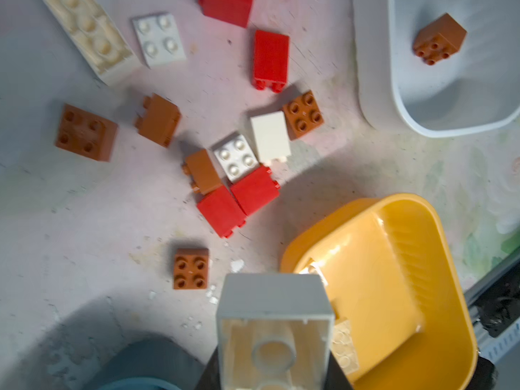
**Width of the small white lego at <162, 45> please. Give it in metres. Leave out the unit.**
0.03

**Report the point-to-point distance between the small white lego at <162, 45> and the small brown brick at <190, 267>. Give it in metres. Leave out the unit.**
0.18

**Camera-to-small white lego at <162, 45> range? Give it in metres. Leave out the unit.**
0.20

